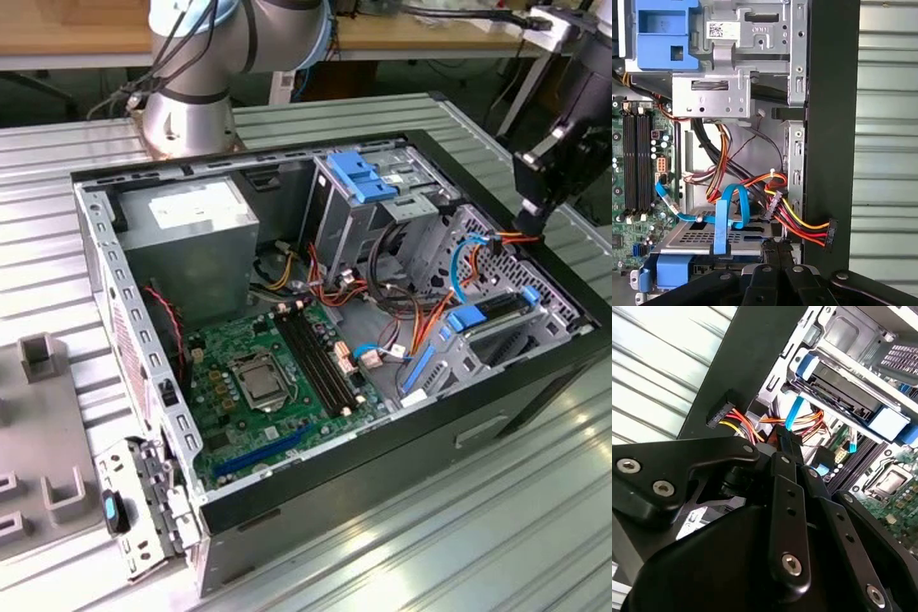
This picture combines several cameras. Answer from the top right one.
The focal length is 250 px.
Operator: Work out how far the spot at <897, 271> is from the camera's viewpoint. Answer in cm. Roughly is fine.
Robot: 38cm
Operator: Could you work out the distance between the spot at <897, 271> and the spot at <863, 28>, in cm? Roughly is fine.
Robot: 36cm
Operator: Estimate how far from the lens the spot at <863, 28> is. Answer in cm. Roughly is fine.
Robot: 35cm
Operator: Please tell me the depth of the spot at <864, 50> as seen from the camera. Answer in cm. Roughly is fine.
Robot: 35cm
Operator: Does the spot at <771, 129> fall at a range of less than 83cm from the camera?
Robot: yep
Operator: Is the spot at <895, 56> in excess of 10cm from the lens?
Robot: yep
